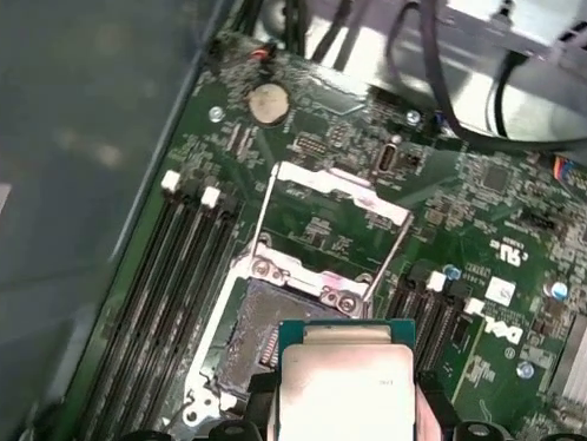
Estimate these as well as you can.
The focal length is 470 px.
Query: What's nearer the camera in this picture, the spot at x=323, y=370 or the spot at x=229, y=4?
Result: the spot at x=323, y=370
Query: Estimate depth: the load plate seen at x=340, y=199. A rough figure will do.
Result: 24 cm
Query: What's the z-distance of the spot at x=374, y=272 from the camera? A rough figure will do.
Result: 24 cm
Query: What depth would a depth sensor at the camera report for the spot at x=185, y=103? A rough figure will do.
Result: 24 cm
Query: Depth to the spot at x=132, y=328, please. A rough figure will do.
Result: 24 cm
